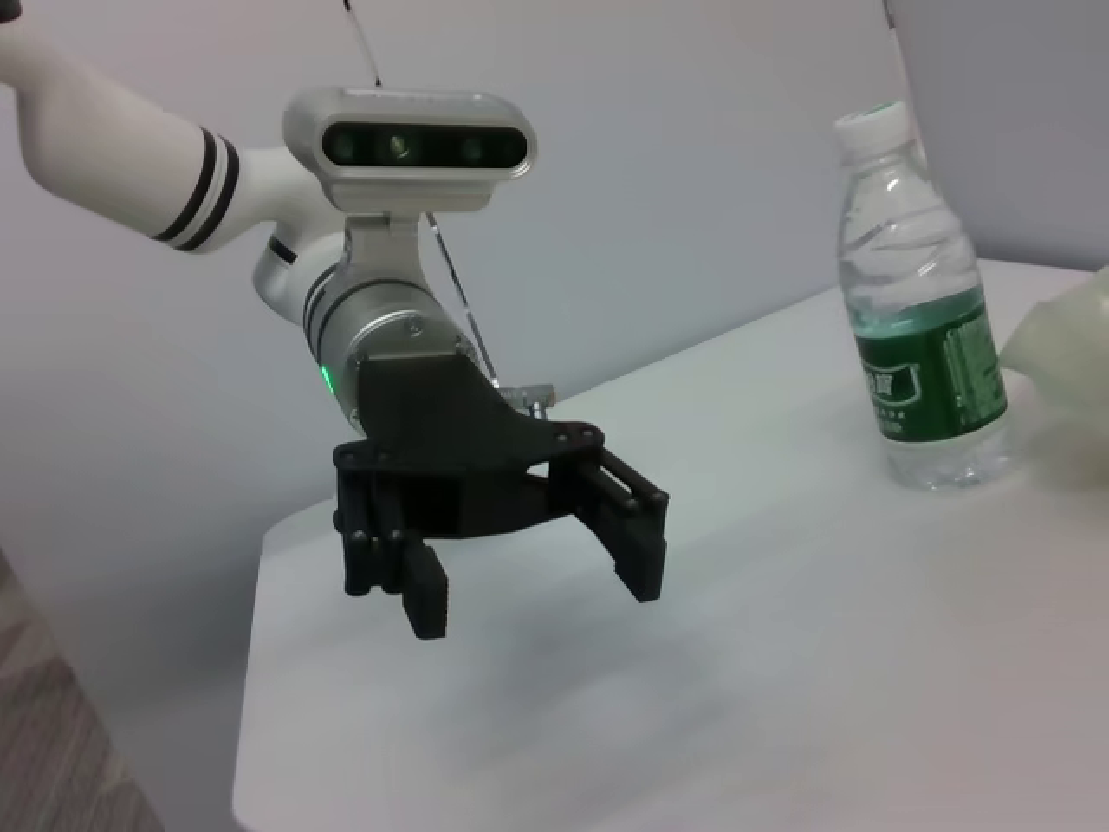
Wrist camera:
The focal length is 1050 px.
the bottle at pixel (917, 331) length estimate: 18 centimeters
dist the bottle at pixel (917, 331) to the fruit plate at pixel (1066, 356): 8 centimeters
